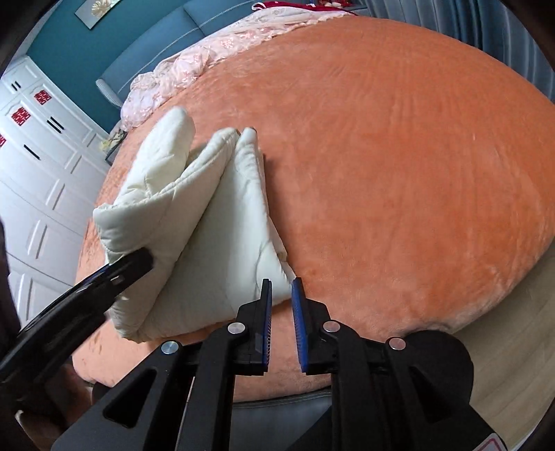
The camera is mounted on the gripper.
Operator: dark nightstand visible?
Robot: No.
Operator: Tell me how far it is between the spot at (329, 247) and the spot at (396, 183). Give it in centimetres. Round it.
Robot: 11 centimeters.
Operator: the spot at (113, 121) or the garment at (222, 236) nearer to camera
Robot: The garment at (222, 236).
